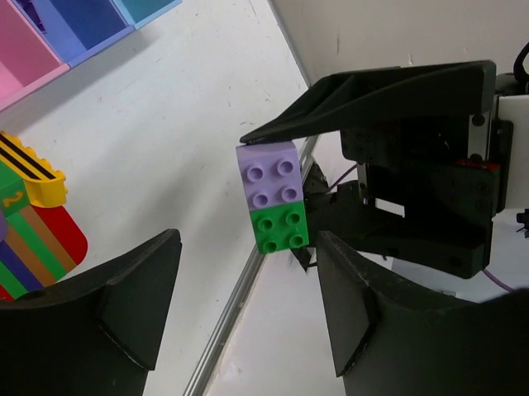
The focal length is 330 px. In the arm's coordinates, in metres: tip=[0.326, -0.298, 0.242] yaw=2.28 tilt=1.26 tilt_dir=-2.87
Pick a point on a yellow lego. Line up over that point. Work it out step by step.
Yellow lego: pixel (46, 190)
Going straight down, the gripper lands at: (64, 243)
Error right in the image ≈ -0.026 m
Error up in the image ≈ 0.038 m
Image right, in the arm's axes = (cos(yaw), sin(yaw)) = (cos(2.28), sin(2.28)) = (-0.651, 0.759)
Image up, in the arm's axes = (-sin(yaw), cos(yaw)) = (-0.759, -0.651)
Move = error right · image right + error up · image up = -0.026 · (-0.651, 0.759) + 0.038 · (-0.759, -0.651) = (-0.012, -0.044) m
Target = tip + move = (0.326, -0.298) + (-0.012, -0.044) = (0.314, -0.342) m
Distance to move = √((-0.012)² + (-0.044)²) = 0.046 m
Already lined up (within 0.02 m)? 0.046 ≥ 0.02, so no
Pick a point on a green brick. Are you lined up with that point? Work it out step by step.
Green brick: pixel (279, 226)
Going straight down, the gripper lands at: (64, 243)
Error right in the image ≈ 0.041 m
Error up in the image ≈ 0.008 m
Image right, in the arm's axes = (cos(yaw), sin(yaw)) = (cos(2.28), sin(2.28)) = (-0.651, 0.759)
Image up, in the arm's axes = (-sin(yaw), cos(yaw)) = (-0.759, -0.651)
Move = error right · image right + error up · image up = 0.041 · (-0.651, 0.759) + 0.008 · (-0.759, -0.651) = (-0.033, 0.026) m
Target = tip + move = (0.326, -0.298) + (-0.033, 0.026) = (0.293, -0.272) m
Distance to move = √((-0.033)² + 0.026²) = 0.042 m
Lined up (within 0.02 m)? 0.042 ≥ 0.02, so no
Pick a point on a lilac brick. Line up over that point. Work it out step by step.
Lilac brick: pixel (269, 167)
Going straight down, the gripper lands at: (64, 243)
Error right in the image ≈ 0.019 m
Error up in the image ≈ 0.038 m
Image right, in the arm's axes = (cos(yaw), sin(yaw)) = (cos(2.28), sin(2.28)) = (-0.651, 0.759)
Image up, in the arm's axes = (-sin(yaw), cos(yaw)) = (-0.759, -0.651)
Move = error right · image right + error up · image up = 0.019 · (-0.651, 0.759) + 0.038 · (-0.759, -0.651) = (-0.041, -0.010) m
Target = tip + move = (0.326, -0.298) + (-0.041, -0.010) = (0.285, -0.308) m
Distance to move = √((-0.041)² + (-0.010)²) = 0.042 m
Already lined up (within 0.02 m)? 0.042 ≥ 0.02, so no
